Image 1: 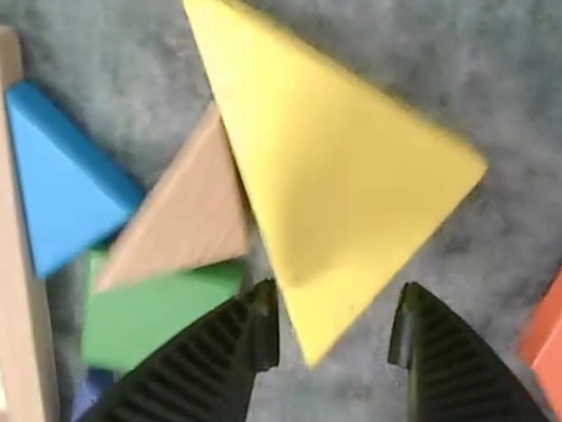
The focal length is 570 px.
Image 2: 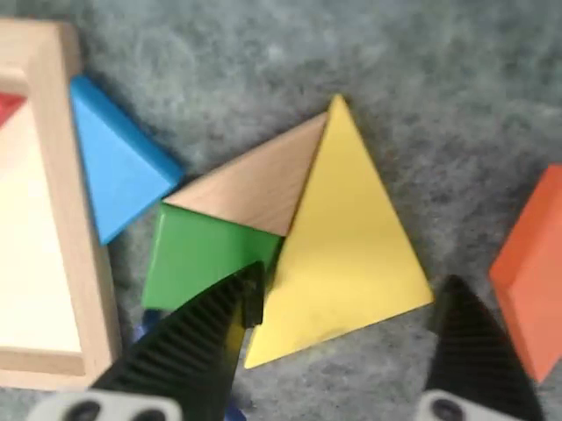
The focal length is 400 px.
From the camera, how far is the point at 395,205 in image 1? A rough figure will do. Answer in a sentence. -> The depth of the point at 395,205 in image 1 is 113 millimeters.
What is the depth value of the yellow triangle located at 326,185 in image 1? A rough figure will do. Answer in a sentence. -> Looking through the camera, the yellow triangle located at 326,185 in image 1 is about 113 millimeters away.
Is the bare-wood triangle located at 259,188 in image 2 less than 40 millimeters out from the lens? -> No.
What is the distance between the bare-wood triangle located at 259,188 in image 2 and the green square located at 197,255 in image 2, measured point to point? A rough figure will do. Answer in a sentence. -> A straight line from the bare-wood triangle located at 259,188 in image 2 to the green square located at 197,255 in image 2 would be 29 millimeters long.
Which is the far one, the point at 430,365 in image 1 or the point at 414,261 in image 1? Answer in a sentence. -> Of the point at 430,365 in image 1 and the point at 414,261 in image 1, the one with the larger depth is the point at 414,261 in image 1.
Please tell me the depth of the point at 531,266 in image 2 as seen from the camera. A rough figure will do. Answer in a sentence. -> The distance from the camera to the point at 531,266 in image 2 comes out to 104 millimeters.
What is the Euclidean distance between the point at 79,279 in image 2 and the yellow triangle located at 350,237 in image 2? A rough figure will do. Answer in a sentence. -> The distance of the point at 79,279 in image 2 from the yellow triangle located at 350,237 in image 2 is about 81 millimeters.
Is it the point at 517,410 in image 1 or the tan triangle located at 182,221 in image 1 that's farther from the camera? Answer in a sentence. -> Between the point at 517,410 in image 1 and the tan triangle located at 182,221 in image 1, the more distant from the lens is the tan triangle located at 182,221 in image 1.
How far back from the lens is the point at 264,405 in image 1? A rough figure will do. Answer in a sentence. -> By my estimate, the point at 264,405 in image 1 is 161 millimeters from the camera.
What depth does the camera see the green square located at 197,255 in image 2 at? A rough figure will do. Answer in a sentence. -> The green square located at 197,255 in image 2 appears at a camera distance of 116 millimeters.
